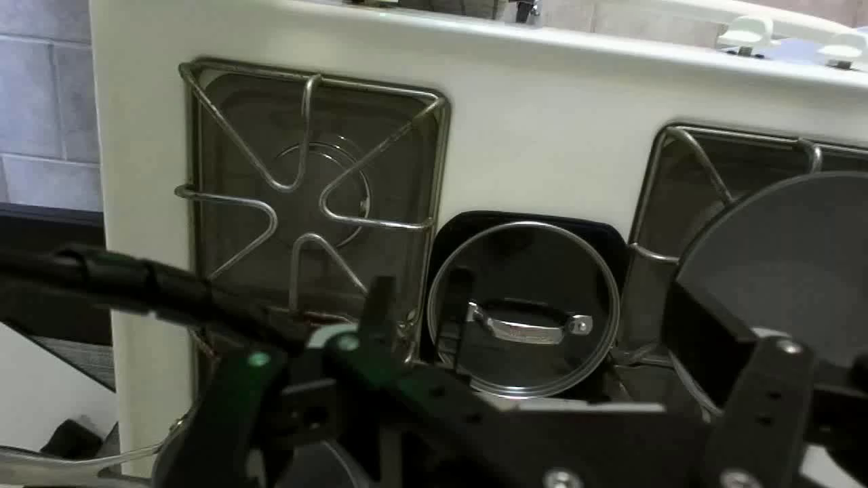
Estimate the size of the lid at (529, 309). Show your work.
Physical size ≈ 16.7 cm
Edges: (427, 309), (618, 309)
Size in the image = 618 - 427 = 191 px
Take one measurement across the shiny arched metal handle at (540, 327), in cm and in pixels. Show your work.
Physical size ≈ 10.7 cm
Edges: (467, 318), (588, 333)
Size in the image = sqrt((588 - 467)^2 + (333 - 318)^2) = 122 px
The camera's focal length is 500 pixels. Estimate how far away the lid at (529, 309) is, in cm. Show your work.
Depth = focal length * physical size / size in the image = 500 * 16.7 / 191 = 43.7 cm
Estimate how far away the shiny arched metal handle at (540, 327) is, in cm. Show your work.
Depth = focal length * physical size / size in the image = 500 * 10.7 / 122 = 43.9 cm
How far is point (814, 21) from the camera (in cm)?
42.3
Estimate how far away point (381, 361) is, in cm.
10.8
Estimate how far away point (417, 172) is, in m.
0.431
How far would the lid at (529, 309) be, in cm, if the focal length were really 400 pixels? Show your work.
Depth = focal length * physical size / size in the image = 400 * 16.7 / 191 = 35.0 cm
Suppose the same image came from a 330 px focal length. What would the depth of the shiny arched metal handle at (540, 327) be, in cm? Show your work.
Depth = focal length * physical size / size in the image = 330 * 10.7 / 122 = 28.9 cm
